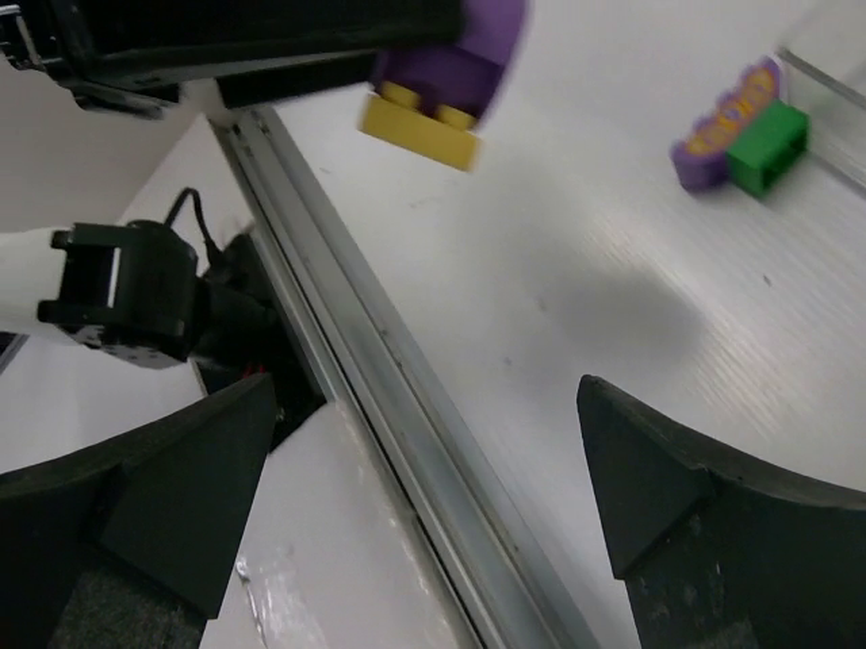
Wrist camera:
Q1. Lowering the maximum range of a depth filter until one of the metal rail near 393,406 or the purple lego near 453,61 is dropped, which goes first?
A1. the metal rail

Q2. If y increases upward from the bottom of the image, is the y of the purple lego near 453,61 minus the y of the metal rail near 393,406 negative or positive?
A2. positive

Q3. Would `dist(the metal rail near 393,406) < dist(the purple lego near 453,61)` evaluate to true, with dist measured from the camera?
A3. no

